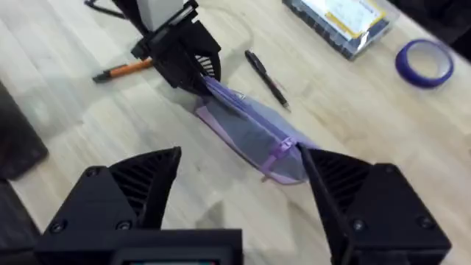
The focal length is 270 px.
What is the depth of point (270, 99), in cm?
48.6
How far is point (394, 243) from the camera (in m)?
0.100
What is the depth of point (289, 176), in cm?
41.0
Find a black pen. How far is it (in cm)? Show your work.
Position in the image: (254, 61)
Opposite edges: (246, 51), (289, 108)
Span in pixels = √((289 − 246)² + (108 − 51)²) = 71 px
Actual span ≈ 13.5 cm
Distance from the camera = focal length × actual span / span in pixels = 270 × 13.5 / 71 = 51.3 cm
